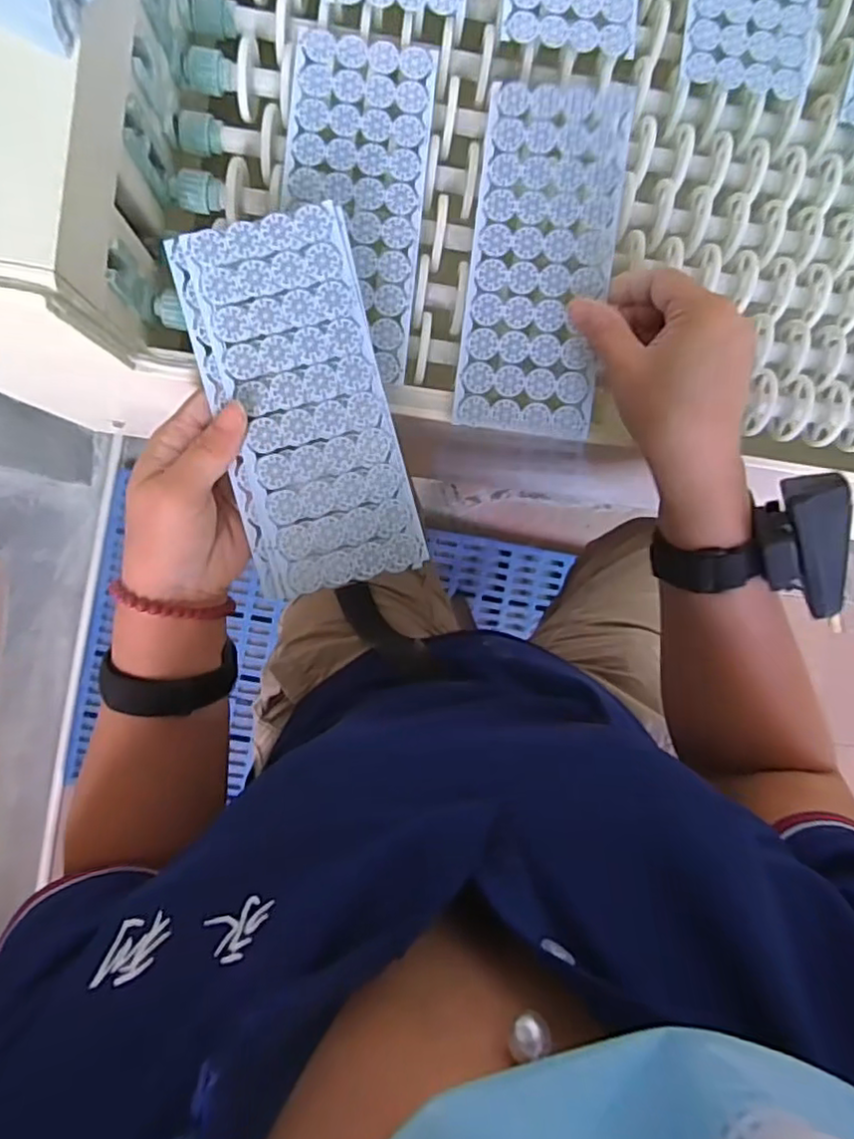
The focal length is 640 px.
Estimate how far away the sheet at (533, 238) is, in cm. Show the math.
Endpoints: (566, 82), (521, 433)
Physical span ~ 20.3 cm
Span in pixels = sqrt((566 - 521)**2 + (433 - 82)**2) = 354 px
Depth = focal length * physical span / span in pixels = 640 * 20.3 / 354 = 36.7 cm
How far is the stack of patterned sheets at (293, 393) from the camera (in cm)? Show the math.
Endpoints: (248, 220), (341, 587)
Physical span ~ 20.3 cm
Span in pixels = sqrt((341 - 248)**2 + (587 - 220)**2) = 379 px
Depth = focal length * physical span / span in pixels = 640 * 20.3 / 379 = 34.3 cm
